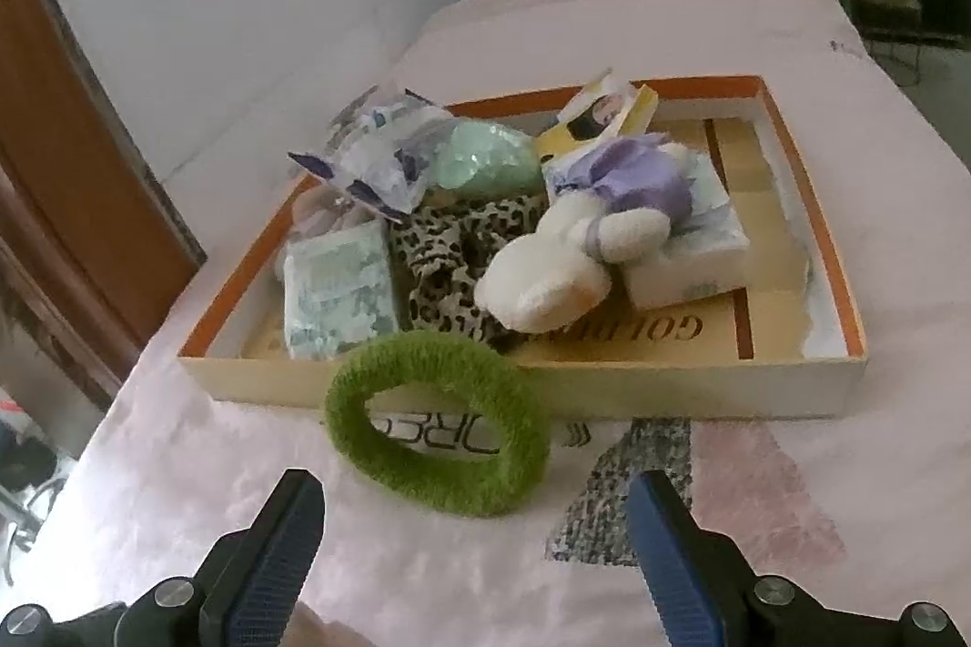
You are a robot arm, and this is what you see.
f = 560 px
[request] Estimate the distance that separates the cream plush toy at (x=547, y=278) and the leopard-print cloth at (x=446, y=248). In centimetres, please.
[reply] Around 7.0 cm, point to point.
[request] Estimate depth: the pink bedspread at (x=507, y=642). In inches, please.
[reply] It's roughly 6.2 in from the lens.
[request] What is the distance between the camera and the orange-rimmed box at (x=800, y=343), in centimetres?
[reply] Close to 19.7 cm.
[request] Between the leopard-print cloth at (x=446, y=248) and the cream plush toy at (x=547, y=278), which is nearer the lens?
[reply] The cream plush toy, by the look of it.
